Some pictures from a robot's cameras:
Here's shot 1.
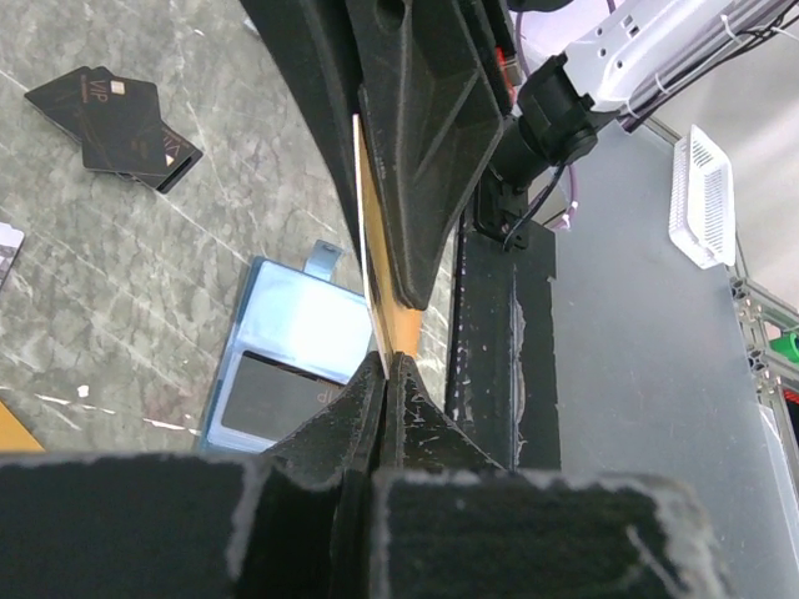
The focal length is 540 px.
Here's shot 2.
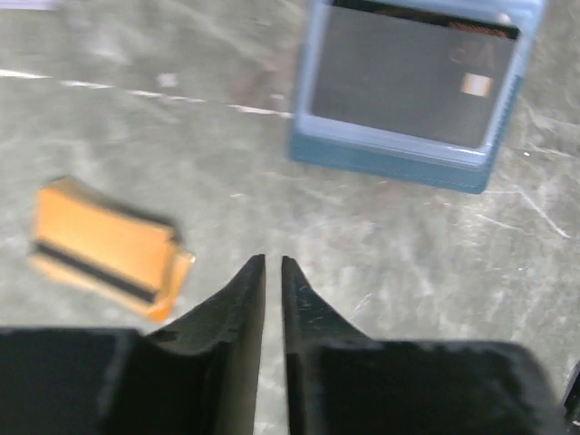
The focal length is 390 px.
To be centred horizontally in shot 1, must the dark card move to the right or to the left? right
